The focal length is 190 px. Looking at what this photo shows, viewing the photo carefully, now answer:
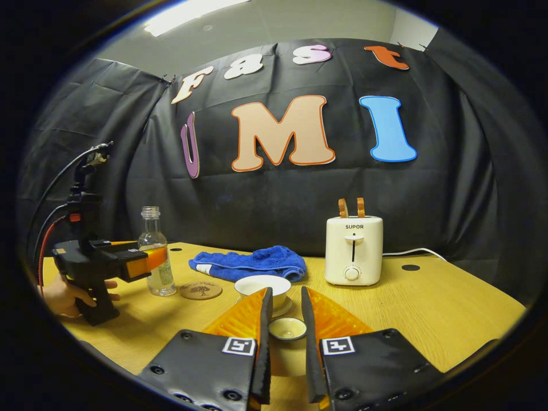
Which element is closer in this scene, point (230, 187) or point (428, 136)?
point (428, 136)

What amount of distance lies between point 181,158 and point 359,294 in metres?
0.948

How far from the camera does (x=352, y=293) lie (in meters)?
0.305

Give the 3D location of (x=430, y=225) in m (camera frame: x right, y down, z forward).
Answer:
(0.510, 0.072, 0.429)

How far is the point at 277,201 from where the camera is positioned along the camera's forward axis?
63.9 cm

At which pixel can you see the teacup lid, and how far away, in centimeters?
(288, 328), 9.7 centimeters

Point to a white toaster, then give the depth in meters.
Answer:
(353, 252), 0.332 meters

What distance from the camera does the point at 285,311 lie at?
238 mm

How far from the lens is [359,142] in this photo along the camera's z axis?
0.519 metres

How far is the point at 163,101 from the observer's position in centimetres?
87.3

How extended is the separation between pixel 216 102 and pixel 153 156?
19.99 inches

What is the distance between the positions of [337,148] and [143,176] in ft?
3.403

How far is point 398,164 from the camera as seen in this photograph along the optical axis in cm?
47.0

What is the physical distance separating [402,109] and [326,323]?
28.81 inches

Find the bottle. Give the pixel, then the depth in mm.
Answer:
(154,274), 274 mm

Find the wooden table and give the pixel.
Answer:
(436,308)

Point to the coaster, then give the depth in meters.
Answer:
[200, 290], 0.333 meters

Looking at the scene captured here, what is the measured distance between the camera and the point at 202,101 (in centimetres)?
76.5

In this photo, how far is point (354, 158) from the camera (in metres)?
0.531

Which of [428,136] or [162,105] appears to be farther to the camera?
[162,105]

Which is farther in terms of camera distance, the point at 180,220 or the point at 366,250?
the point at 180,220

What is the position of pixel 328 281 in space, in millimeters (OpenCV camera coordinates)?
(121, 195, 364)
